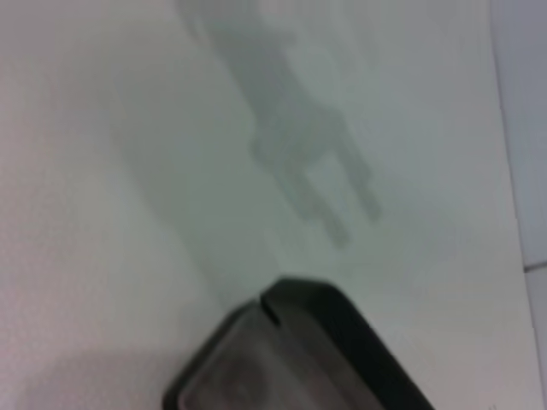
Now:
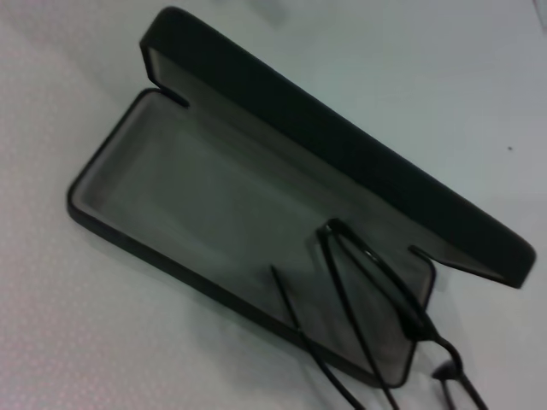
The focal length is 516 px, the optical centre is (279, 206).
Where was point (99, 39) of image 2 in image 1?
[214, 218]
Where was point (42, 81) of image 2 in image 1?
[164, 246]
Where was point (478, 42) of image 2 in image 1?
[479, 289]
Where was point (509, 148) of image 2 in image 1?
[490, 391]
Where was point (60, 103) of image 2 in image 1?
[172, 270]
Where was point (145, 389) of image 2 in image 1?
out of view
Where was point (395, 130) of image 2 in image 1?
[412, 355]
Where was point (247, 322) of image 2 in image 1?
out of view
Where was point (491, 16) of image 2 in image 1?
[491, 269]
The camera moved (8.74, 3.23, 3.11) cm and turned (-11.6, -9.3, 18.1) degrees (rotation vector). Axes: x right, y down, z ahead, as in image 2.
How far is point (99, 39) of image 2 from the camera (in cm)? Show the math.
Same point in image 1: (214, 218)
Lens distortion: small
Without the rotation = (214, 218) rotated by (11.6, 9.3, -18.1) degrees = (287, 121)
Shift in x = 287 - 99 = 188 px
Pixels from centre = 287 - 279 = 8 px
Depth = (focal length * move right - pixels from centre * move ahead) / shift = (516 * 8.74 - 8 * 3.11) / 188 = (4509.84 - 24.88) / 188 = 4484.96 / 188 = 23.9 cm
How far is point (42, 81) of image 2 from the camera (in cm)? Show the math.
Same point in image 1: (164, 246)
Lens distortion: small
Without the rotation = (164, 246) rotated by (11.6, 9.3, -18.1) degrees = (250, 163)
Shift in x = 250 - 42 = 208 px
Pixels from centre = 250 - 279 = -29 px
Depth = (focal length * move right - pixels from centre * move ahead) / shift = (516 * 8.74 - (-29) * 3.11) / 208 = (4509.84 - (-90.19)) / 208 = 4600.03 / 208 = 22.1 cm
